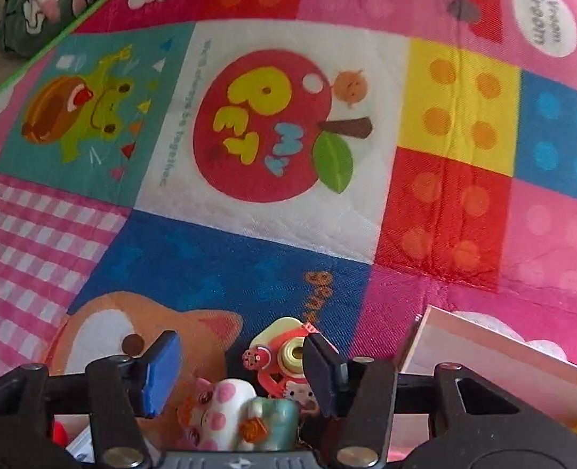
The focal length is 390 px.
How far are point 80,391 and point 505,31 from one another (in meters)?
0.377

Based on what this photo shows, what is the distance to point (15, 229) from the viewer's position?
307 mm

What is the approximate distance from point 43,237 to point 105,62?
200 millimetres

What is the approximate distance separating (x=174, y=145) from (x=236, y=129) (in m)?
0.056

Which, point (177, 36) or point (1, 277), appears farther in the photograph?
point (177, 36)

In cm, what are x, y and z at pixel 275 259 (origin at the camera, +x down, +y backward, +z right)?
(1.8, -28.0, -0.9)

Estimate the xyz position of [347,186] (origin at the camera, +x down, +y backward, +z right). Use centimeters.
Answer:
(-3.6, -29.3, 4.4)

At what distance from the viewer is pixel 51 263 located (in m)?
0.283

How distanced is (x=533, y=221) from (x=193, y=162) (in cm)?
27.7

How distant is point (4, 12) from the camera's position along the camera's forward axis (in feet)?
2.139

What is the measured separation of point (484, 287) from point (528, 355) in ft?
0.327

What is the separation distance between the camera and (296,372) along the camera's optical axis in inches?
8.05

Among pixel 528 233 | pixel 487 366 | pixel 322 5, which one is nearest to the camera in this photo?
pixel 487 366

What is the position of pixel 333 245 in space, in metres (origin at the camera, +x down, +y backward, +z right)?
(0.008, -0.286, 0.032)

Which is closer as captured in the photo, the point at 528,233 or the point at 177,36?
the point at 528,233

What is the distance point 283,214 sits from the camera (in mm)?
297

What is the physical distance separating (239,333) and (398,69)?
9.17 inches

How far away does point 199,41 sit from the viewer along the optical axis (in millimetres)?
333

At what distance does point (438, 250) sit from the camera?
0.276m

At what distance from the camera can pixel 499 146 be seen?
27.6cm

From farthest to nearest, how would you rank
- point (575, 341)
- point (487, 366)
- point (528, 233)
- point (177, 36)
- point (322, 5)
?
point (177, 36)
point (322, 5)
point (528, 233)
point (575, 341)
point (487, 366)

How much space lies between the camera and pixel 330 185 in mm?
295

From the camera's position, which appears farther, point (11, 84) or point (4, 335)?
point (11, 84)
